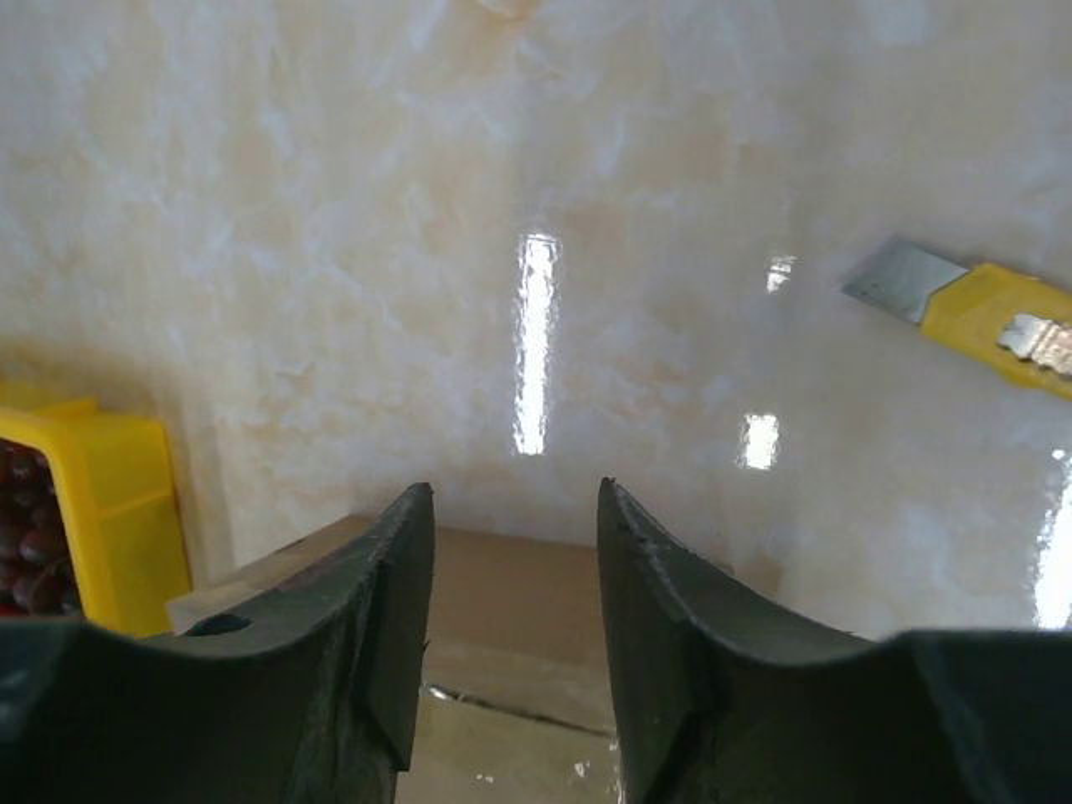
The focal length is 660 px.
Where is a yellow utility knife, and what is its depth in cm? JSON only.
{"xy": [989, 310], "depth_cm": 16.1}
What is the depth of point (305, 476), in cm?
32.2
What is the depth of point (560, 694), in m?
0.17
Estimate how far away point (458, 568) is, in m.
0.24
